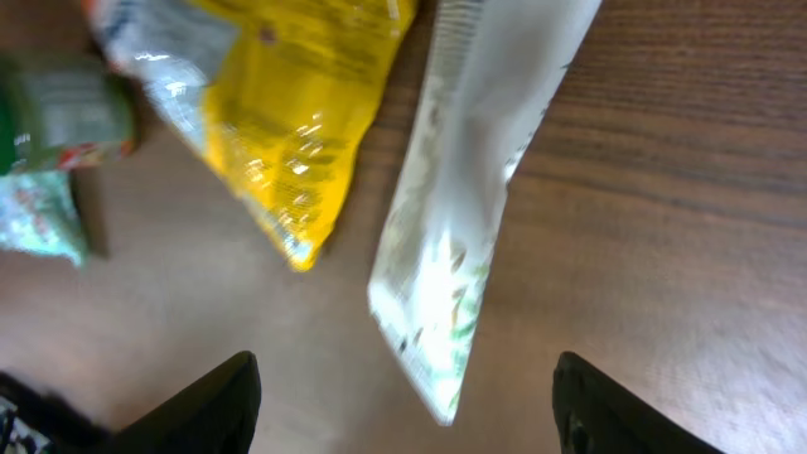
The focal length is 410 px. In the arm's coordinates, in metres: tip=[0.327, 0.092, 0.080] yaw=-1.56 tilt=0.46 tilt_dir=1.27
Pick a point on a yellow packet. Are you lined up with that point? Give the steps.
Yellow packet: pixel (293, 95)
Spot straight below the gripper: (456, 300)
Gap right in the picture ~ -0.078 m
Gap up in the picture ~ 0.064 m
Picture right, in the arm's axes = (cos(yaw), sin(yaw)) = (cos(-1.56), sin(-1.56)) = (0.011, -1.000)
Picture up, in the arm's axes = (-sin(yaw), cos(yaw)) = (1.000, 0.011)
Move = gap right * picture right + gap up * picture up = -0.078 * (0.011, -1.000) + 0.064 * (1.000, 0.011) = (0.063, 0.079) m
Goal = tip + move = (0.327, 0.092) + (0.063, 0.079) = (0.390, 0.171) m
Distance to move = sqrt(0.063**2 + 0.079**2) = 0.101 m
Lined up (within 0.02 m)? 0.101 >= 0.02, so no
